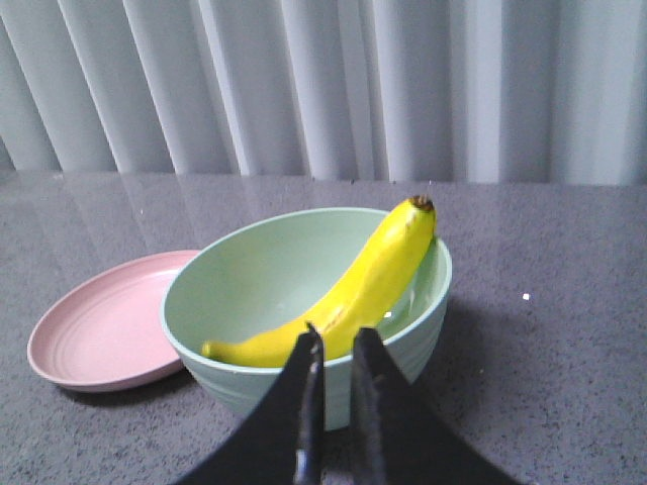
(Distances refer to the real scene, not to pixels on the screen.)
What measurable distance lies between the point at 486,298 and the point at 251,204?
1.303 feet

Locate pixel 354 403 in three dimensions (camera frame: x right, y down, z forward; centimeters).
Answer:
(0.6, 3.8, 11.0)

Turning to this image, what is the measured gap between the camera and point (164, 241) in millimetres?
661

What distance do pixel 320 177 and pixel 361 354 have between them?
2.287 feet

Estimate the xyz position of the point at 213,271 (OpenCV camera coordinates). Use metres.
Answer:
(-0.092, 0.032, 0.400)

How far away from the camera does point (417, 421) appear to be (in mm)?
78

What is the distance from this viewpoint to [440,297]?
0.291 m

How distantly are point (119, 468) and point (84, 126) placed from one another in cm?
76.9

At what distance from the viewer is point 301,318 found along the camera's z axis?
1.254 ft

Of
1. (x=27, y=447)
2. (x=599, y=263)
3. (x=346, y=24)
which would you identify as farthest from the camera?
(x=346, y=24)

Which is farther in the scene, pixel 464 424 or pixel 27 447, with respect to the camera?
pixel 27 447

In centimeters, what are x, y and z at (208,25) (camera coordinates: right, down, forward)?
(-17.6, -30.5, 73.7)

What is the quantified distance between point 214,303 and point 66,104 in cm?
72.1

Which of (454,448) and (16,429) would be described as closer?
(454,448)

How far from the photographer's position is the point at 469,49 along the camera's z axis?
24.39 inches

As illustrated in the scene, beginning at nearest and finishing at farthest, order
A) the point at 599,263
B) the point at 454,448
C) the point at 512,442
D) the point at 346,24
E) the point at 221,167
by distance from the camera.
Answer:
the point at 454,448, the point at 512,442, the point at 599,263, the point at 346,24, the point at 221,167

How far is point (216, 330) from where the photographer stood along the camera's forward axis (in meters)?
0.386

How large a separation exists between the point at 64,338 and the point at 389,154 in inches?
18.83

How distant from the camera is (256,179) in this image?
830mm

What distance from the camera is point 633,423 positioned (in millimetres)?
309

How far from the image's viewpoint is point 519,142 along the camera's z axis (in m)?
0.646

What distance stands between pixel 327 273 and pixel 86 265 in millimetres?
366

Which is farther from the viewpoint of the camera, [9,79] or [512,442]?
[9,79]
